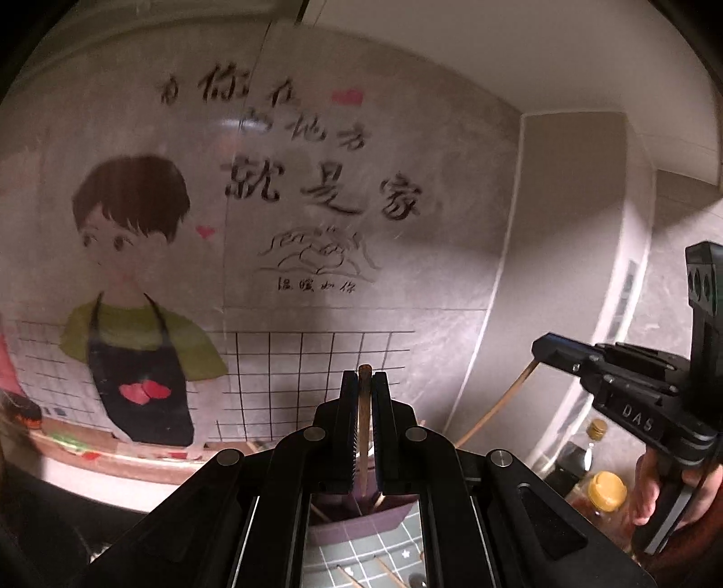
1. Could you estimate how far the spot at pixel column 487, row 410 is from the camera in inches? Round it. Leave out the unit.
17
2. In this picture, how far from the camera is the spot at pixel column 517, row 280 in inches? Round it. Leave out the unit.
15
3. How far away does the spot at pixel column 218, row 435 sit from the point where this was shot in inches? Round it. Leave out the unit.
14
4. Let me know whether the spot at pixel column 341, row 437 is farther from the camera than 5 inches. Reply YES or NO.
NO
